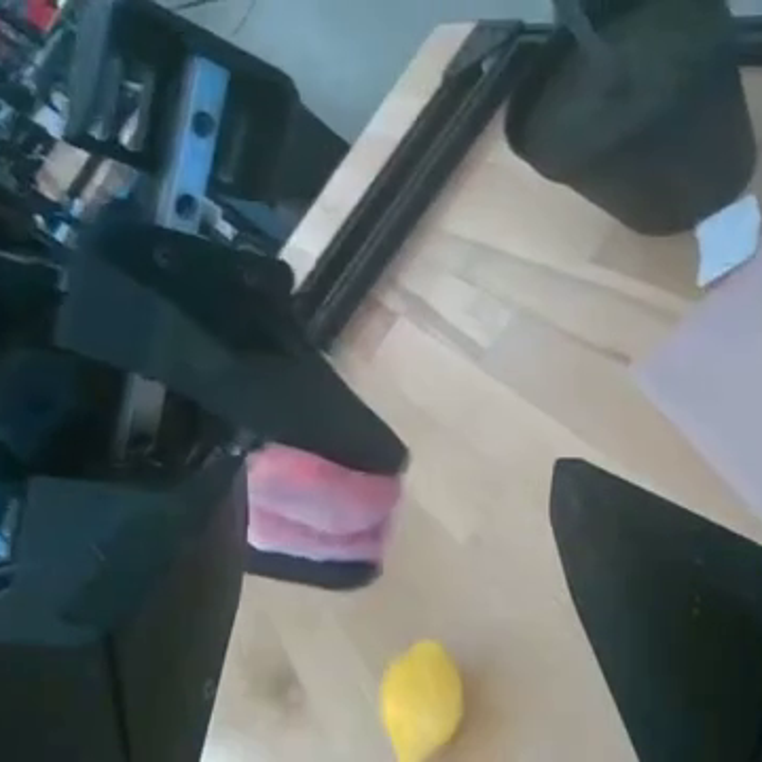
How far is the round yellow lemon-like fruit near (422,680) beyond where the jaws currently end, along the gripper axis?
[A] 175 mm
[B] 94 mm
-> A
Please give the horizontal and the vertical move that line up the jaws with the round yellow lemon-like fruit near (422,680).
[A] 25 mm right / 206 mm down
[B] 25 mm left / 206 mm up
[C] 25 mm right / 206 mm up
[D] 25 mm left / 206 mm down
-> A
